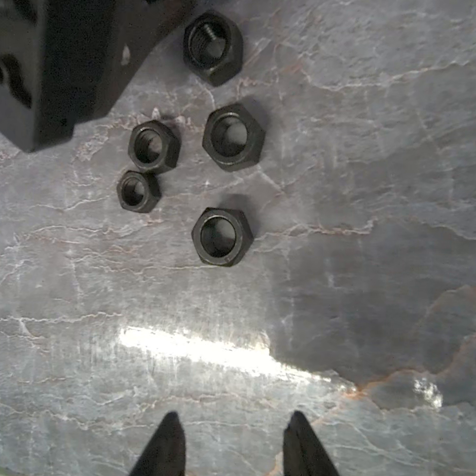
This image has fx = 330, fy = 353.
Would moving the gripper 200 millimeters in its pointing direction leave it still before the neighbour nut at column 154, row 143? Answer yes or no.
No.
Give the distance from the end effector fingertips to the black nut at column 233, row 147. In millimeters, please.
It's 107 millimeters.
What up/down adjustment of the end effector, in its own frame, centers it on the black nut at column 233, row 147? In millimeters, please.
The up/down offset of the black nut at column 233, row 147 from the tool axis, in the gripper's own frame, is 59 millimeters up.
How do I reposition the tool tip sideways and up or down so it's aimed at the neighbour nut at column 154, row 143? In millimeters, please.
Correction is 37 millimeters to the left and 58 millimeters up.
